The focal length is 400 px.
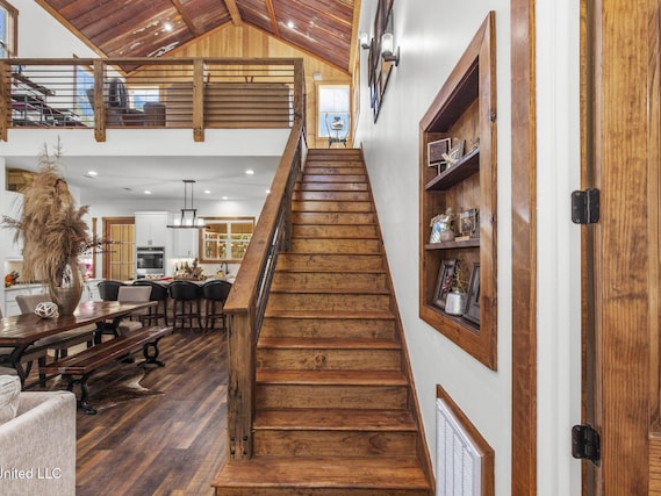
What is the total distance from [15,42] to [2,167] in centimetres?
267

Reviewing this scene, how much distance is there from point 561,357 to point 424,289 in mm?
1165

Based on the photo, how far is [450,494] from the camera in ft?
5.21

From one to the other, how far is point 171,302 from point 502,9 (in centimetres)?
722

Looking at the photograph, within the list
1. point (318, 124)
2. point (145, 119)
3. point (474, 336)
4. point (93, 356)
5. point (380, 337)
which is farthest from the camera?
point (318, 124)

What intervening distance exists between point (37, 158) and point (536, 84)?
6819 millimetres

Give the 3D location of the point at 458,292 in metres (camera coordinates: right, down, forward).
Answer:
(0.58, 0.20, 1.79)

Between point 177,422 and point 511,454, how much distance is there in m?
2.73

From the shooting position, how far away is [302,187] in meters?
5.24

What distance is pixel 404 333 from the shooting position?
2.71 m

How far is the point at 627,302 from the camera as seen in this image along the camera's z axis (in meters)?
0.92

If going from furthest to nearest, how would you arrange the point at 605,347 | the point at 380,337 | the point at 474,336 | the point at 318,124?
the point at 318,124
the point at 380,337
the point at 474,336
the point at 605,347

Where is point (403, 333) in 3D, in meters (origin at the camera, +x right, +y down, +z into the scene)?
(0.51, 0.59, 2.74)

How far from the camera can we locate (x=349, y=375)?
262 centimetres

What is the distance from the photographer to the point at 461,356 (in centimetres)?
157

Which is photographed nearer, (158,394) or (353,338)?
(353,338)

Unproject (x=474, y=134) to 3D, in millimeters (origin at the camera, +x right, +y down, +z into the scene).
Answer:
(619, -489, 1704)

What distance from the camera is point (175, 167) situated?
6477 millimetres

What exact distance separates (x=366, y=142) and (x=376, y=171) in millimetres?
1670

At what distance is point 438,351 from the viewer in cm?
188

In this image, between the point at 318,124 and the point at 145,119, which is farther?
the point at 318,124

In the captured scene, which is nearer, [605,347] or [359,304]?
[605,347]

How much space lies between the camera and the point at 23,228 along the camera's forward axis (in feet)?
12.3
